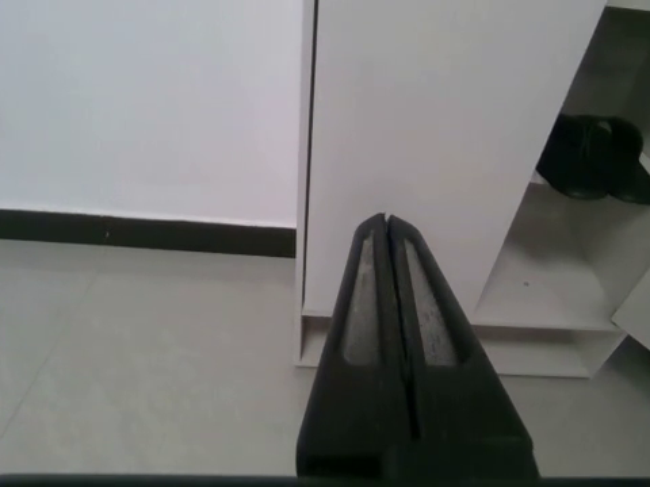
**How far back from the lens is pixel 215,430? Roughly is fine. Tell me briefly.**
Depth: 567 mm.

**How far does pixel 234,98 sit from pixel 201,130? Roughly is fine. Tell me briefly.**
Roughly 75 mm in a straight line.

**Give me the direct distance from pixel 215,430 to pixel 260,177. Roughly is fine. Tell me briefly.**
Roughly 376 mm in a straight line.

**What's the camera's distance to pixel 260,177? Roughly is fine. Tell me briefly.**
Depth: 706 mm.

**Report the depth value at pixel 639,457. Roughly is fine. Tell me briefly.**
578 mm, roughly.

